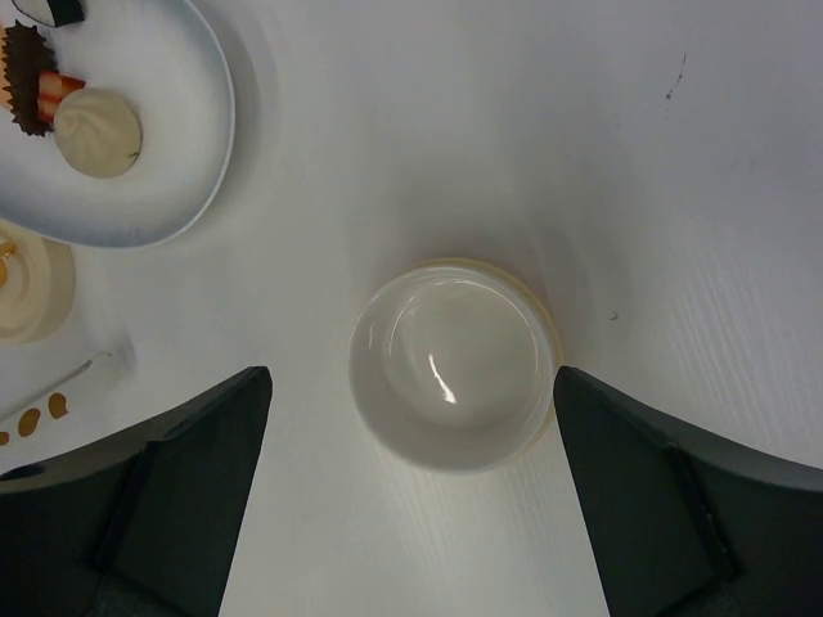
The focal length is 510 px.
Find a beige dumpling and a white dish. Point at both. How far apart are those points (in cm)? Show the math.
Beige dumpling: pixel (98, 135), depth ≈ 33.2 cm
White dish: pixel (455, 359), depth ≈ 30.6 cm
Offset across the image ≈ 27.8 cm
Depth offset = 33.2 − 30.6 = 2.6 cm
Straight-line distance = √(offset across the image² + depth offset²) = √(27.8² + 2.6²) = 27.9 cm
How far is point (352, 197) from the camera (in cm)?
32.0
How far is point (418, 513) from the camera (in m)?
0.328
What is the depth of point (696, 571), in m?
0.076
